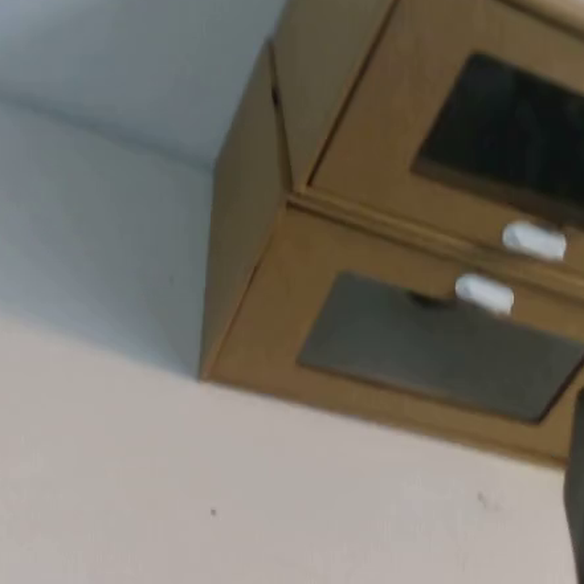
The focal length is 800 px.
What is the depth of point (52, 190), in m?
0.603
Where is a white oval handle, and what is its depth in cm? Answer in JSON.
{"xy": [525, 239], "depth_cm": 46.3}
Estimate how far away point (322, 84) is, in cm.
45.1
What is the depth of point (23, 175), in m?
0.605
